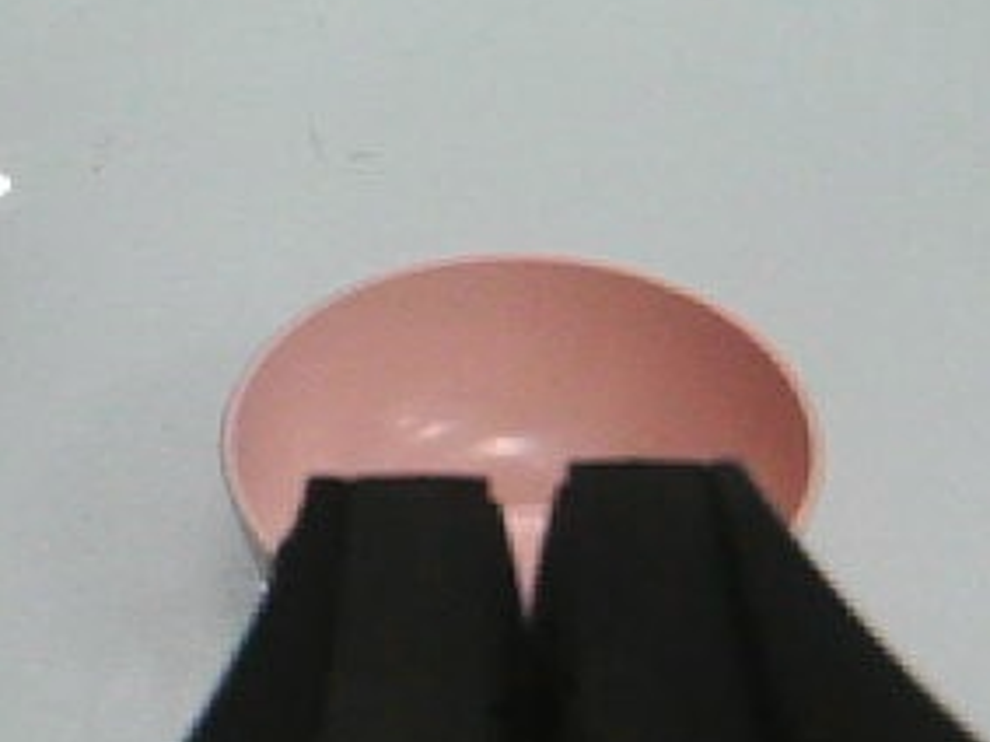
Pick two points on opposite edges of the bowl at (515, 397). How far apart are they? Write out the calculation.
Physical size ≈ 13.3 cm
Edge pixels: (225, 425), (813, 425)
Size in the image = 813 − 225 = 588 px
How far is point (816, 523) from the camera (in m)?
0.445
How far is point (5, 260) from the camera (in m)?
0.540
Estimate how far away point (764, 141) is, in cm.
61.7
